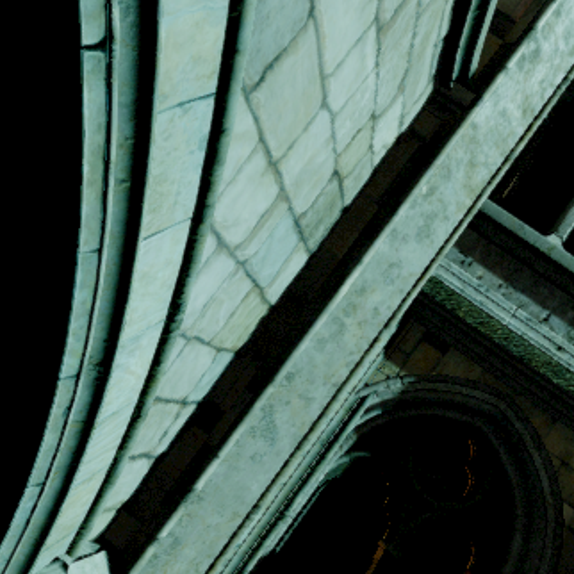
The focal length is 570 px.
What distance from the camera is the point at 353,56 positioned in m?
2.86

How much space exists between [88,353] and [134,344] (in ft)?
0.67

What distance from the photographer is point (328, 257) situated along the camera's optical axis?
4191 millimetres

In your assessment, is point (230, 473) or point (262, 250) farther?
point (230, 473)

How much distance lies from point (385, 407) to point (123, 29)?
418 cm

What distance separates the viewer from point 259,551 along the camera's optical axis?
506 centimetres

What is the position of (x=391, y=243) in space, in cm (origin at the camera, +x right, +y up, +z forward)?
(75, 30, 402)

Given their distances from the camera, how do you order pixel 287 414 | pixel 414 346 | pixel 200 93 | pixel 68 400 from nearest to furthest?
pixel 200 93
pixel 68 400
pixel 287 414
pixel 414 346

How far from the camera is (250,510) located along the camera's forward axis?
155 inches

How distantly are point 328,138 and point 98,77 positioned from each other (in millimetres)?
1595

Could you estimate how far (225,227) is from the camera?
9.09 feet

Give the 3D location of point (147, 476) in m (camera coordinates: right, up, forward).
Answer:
(-0.93, -1.30, 3.94)

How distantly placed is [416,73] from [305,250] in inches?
51.9

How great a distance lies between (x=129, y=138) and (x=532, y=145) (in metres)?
9.03

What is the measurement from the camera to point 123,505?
12.9 feet

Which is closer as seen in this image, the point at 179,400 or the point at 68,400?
the point at 68,400

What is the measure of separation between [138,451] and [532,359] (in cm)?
339

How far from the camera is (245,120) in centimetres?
240

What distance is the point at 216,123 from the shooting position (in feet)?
7.12

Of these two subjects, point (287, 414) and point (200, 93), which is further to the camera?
point (287, 414)

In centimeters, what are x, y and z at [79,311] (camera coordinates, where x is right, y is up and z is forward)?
(-78, -11, 239)

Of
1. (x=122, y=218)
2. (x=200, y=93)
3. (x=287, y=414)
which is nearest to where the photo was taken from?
(x=200, y=93)

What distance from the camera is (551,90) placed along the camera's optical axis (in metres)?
4.40
